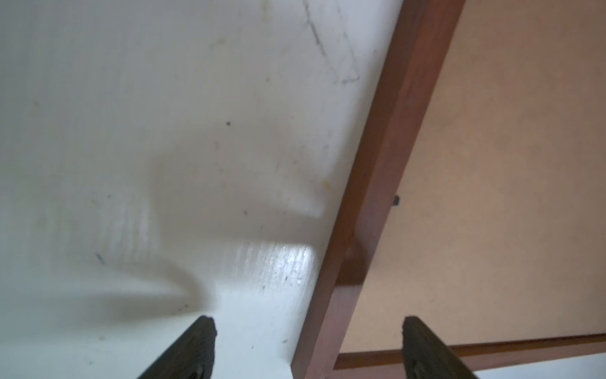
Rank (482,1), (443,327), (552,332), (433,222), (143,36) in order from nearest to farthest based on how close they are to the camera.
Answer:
(143,36) → (482,1) → (433,222) → (443,327) → (552,332)

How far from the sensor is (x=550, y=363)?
23.1 cm

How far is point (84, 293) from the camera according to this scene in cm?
8.9

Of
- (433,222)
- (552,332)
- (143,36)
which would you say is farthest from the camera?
(552,332)

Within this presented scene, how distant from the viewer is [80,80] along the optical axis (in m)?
0.072

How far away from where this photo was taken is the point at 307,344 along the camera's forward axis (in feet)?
0.385

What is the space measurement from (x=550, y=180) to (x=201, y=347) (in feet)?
0.660

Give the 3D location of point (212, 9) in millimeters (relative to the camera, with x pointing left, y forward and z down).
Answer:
(28, 75, -52)

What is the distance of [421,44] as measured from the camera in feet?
0.275

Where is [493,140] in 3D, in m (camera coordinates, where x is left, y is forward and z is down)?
(-0.096, 0.117, -0.023)

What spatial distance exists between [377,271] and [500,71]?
0.344 ft

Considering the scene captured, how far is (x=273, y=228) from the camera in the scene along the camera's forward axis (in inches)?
4.01

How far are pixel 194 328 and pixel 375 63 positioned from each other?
0.114 meters

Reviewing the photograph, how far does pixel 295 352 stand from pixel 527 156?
6.34 inches

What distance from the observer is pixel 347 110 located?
0.095 meters

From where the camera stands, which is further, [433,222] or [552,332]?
[552,332]

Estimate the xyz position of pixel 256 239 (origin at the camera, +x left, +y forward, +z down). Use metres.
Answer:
(0.020, 0.101, 0.020)

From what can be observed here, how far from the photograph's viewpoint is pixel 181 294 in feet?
0.325

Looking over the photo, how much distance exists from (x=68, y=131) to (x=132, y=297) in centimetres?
6.0

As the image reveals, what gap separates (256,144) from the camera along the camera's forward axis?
9.0 cm

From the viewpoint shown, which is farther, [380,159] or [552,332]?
[552,332]

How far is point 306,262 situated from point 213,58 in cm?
8.5
